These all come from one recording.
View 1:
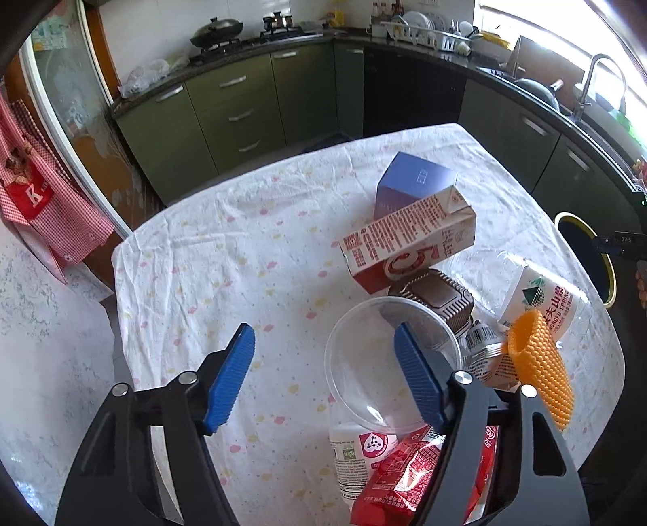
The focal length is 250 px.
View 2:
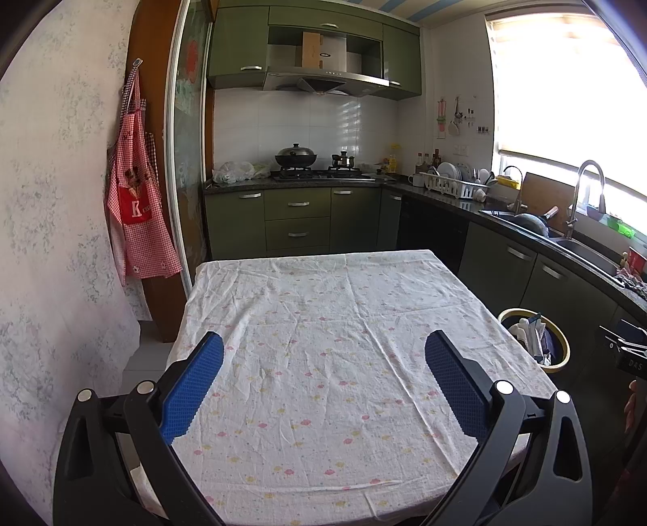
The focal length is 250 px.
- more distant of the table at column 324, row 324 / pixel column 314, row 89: Pixel column 314, row 89
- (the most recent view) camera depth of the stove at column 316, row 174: 183.5 centimeters
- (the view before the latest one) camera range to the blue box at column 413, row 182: 23.6 centimeters
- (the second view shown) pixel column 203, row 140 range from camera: 146.2 centimeters
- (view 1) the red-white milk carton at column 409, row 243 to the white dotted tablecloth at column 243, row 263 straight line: 17.2 centimeters
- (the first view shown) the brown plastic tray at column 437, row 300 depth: 17.8 centimeters
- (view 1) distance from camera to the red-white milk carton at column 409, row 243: 18.2 centimeters
